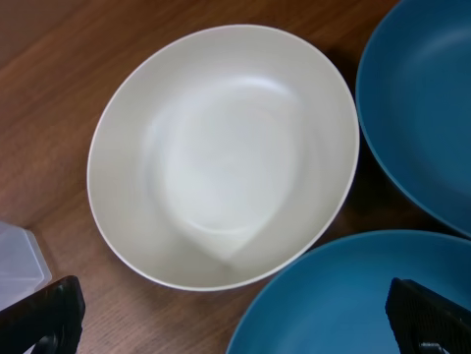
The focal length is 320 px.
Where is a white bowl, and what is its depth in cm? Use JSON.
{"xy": [225, 148], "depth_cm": 27.5}
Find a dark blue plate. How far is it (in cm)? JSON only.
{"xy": [317, 313], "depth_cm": 20.6}
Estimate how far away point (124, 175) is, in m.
0.26
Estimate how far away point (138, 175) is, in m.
0.27
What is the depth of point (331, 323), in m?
0.21
